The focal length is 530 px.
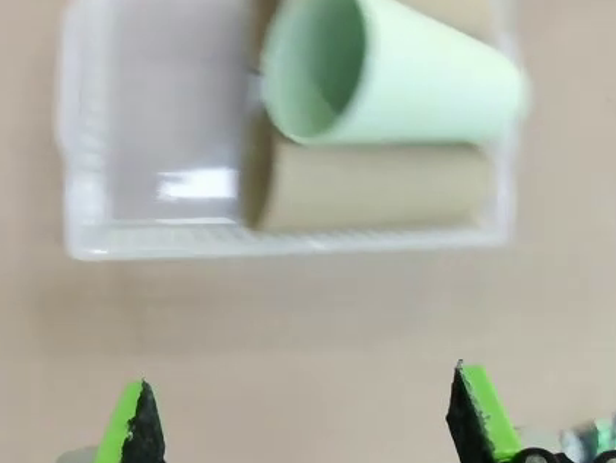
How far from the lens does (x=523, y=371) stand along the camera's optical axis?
473mm

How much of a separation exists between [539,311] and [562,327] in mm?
41

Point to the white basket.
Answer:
(113,235)

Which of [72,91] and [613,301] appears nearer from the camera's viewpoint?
[72,91]

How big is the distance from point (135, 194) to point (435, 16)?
0.243m

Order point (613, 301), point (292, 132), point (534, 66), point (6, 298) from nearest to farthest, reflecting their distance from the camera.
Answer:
1. point (292, 132)
2. point (6, 298)
3. point (534, 66)
4. point (613, 301)

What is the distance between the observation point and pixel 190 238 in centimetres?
37.0

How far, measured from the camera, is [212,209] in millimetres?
373

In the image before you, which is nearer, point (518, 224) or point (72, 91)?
point (72, 91)

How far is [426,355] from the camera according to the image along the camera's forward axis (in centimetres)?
43.7

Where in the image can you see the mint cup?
(391,66)

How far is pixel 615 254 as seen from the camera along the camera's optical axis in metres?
0.494

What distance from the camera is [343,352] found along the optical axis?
41.3 centimetres

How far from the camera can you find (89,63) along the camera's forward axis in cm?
33.9

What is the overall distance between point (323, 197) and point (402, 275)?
142 millimetres

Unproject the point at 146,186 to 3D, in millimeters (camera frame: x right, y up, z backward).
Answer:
(-113, 32, -358)

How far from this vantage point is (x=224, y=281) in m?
0.380

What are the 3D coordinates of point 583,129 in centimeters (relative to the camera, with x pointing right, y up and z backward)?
(27.0, 9.9, -46.4)

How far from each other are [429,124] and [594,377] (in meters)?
0.391
